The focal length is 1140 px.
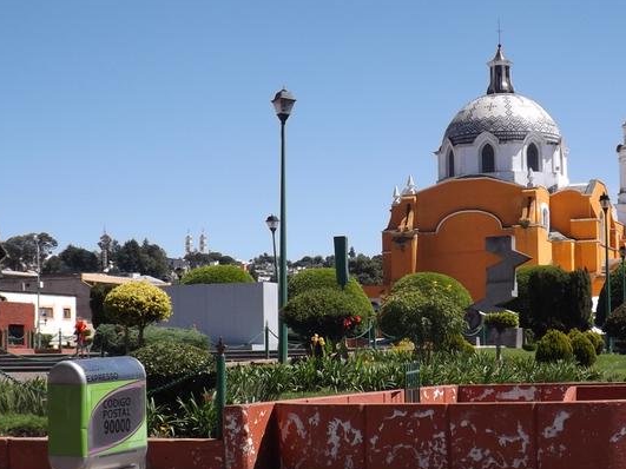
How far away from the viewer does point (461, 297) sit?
45.3 metres

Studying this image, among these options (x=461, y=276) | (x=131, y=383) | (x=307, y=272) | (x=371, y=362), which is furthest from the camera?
(x=461, y=276)

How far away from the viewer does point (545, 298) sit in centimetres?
4318

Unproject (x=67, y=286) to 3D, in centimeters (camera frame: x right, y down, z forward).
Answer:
(-1505, 322, 7102)

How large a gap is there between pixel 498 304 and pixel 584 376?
125 feet

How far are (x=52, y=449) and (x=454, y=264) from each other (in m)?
62.0

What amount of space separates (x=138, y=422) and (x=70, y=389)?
44 cm

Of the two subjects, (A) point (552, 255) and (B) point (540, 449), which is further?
(A) point (552, 255)

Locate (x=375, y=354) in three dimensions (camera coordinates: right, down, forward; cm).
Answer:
(110, 211, 2013)

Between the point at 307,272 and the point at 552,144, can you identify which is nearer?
the point at 307,272

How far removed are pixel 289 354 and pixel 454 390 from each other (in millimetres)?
14545

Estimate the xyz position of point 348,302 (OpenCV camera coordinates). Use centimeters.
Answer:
(76, 145, 2441)

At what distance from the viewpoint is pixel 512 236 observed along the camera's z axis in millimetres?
64198

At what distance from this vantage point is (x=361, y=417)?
9367mm

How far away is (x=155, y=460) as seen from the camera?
1008 cm

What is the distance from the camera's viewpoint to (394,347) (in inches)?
1038

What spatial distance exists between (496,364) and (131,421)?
12414 millimetres

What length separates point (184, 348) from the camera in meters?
11.7

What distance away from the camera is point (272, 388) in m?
13.1

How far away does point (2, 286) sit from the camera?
63.4 meters

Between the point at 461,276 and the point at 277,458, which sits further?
the point at 461,276

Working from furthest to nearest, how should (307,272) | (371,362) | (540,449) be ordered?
(307,272) → (371,362) → (540,449)

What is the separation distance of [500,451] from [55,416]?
4.44 metres
